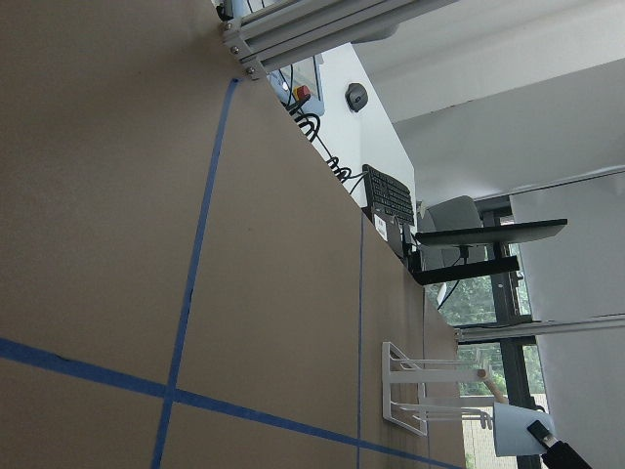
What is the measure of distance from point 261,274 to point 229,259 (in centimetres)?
5.7

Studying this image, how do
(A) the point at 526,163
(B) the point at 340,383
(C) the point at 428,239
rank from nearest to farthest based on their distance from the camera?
(B) the point at 340,383 → (C) the point at 428,239 → (A) the point at 526,163

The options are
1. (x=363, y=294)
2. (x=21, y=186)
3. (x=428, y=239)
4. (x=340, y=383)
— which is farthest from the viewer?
(x=428, y=239)

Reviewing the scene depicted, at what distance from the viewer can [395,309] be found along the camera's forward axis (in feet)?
3.080

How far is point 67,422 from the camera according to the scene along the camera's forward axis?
0.918 ft

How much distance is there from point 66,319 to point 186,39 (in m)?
0.300

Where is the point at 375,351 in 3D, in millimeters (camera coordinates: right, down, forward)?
(108, 197, 785)

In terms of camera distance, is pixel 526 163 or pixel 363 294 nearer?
pixel 363 294

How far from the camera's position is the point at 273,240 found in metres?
0.543

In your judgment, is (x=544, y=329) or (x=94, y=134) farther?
(x=544, y=329)

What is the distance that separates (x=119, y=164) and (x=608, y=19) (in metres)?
2.478

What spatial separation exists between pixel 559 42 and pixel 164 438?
2461 millimetres

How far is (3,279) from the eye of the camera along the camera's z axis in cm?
26.1

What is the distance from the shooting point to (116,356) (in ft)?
1.048

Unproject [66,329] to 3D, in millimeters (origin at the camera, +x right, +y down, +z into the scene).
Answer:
(-157, 59, 290)

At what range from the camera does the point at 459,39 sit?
239.2 cm

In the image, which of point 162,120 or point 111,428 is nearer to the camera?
point 111,428

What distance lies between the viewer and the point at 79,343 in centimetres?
29.6

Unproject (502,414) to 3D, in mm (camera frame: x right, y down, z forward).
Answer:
(293, 275, 701)

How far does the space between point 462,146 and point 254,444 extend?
2.405 meters

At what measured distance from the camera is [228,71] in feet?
1.681

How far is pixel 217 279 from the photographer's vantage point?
43.4 cm

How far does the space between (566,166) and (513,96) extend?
2.442 feet
